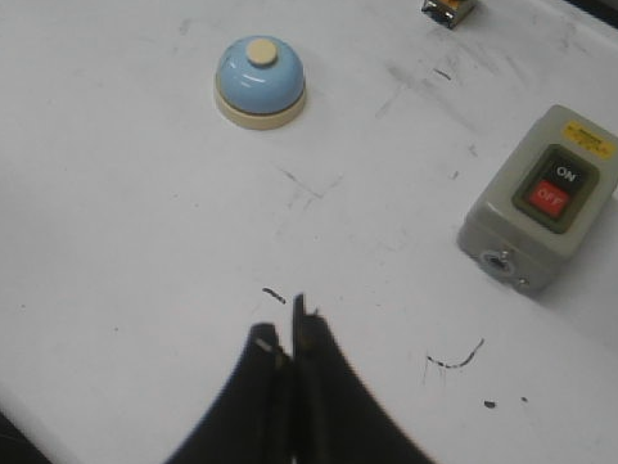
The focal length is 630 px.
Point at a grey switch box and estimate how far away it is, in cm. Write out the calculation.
Position in the image: (532, 217)
Endpoints: (492, 276), (594, 124)
Size in pixels = √((594 − 492)² + (276 − 124)²) = 183 px
Actual size ≈ 10.8 cm
Depth = focal length × actual size ÷ size in pixels = 630 × 10.8 ÷ 183 = 37.2 cm
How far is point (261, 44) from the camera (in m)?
0.401
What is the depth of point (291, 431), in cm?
9.7
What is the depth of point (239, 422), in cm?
8.0
